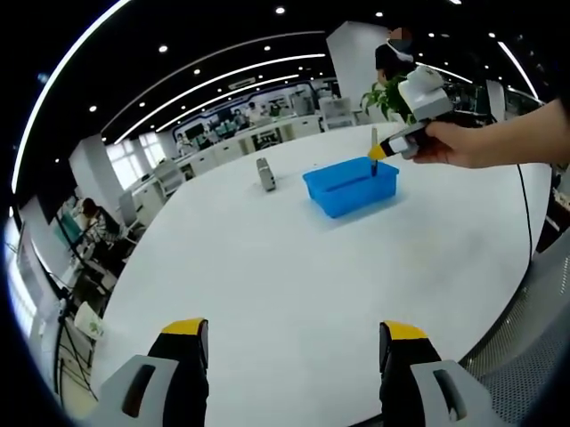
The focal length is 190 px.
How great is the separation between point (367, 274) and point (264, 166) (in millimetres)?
371

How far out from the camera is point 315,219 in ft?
1.121

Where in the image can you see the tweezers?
(374, 143)

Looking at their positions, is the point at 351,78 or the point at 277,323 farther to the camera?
the point at 351,78

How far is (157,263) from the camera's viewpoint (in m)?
0.365

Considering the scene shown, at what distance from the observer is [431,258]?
207 mm

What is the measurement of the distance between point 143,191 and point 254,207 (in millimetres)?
3123

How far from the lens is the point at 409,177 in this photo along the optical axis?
38.5cm

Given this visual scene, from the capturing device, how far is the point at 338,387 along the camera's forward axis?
127 millimetres

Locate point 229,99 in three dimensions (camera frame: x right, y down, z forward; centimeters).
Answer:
(-192.0, -384.0, 420.0)

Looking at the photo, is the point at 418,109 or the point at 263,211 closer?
the point at 418,109

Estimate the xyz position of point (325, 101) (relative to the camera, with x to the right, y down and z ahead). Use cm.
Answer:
(44.4, -193.8, 229.4)

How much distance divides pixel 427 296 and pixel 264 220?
0.322 meters

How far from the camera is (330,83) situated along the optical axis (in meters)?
4.269

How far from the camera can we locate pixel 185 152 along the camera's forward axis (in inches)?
175.84

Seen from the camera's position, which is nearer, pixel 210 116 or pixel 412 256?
pixel 412 256

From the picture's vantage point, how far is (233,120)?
176.13 inches

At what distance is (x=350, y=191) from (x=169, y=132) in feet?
21.497
